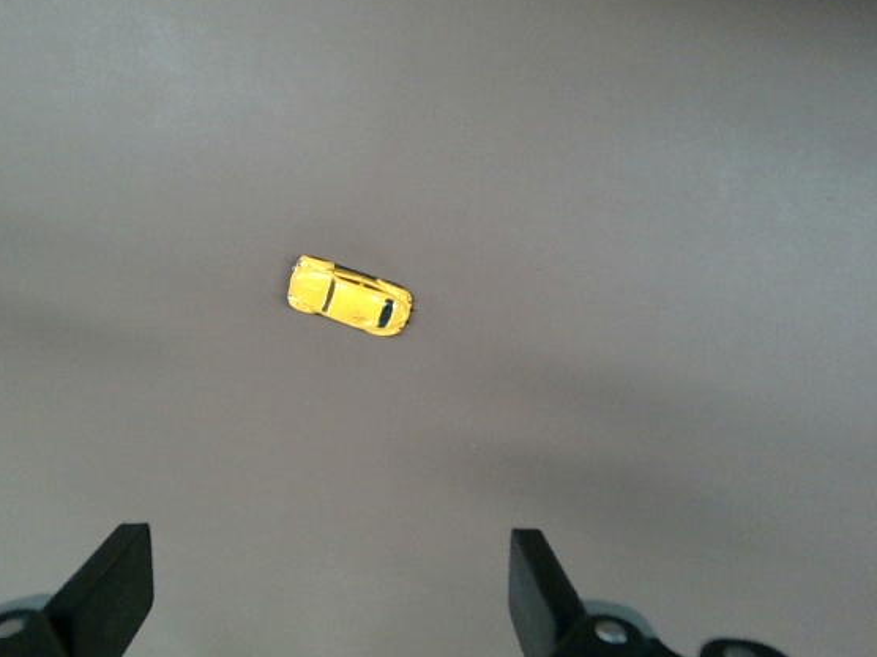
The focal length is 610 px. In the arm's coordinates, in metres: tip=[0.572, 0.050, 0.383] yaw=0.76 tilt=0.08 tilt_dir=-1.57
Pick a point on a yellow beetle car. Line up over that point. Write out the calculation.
Yellow beetle car: at (357, 300)
Spot straight below the gripper: (382, 317)
Offset right in the image ≈ -0.021 m
Offset up in the image ≈ 0.014 m
Image right, in the arm's axes = (cos(yaw), sin(yaw)) = (cos(0.76), sin(0.76)) = (0.725, 0.689)
Image up, in the arm's axes = (-sin(yaw), cos(yaw)) = (-0.689, 0.725)
Move = offset right × image right + offset up × image up = -0.021 × (0.725, 0.689) + 0.014 × (-0.689, 0.725) = (-0.025, -0.004) m
Target = tip + move = (0.572, 0.050) + (-0.025, -0.004) = (0.547, 0.046) m
Length of the move = √((-0.025)² + (-0.004)²) = 0.025 m
Lined up already (within 0.02 m)? 0.025 ≥ 0.02, so no
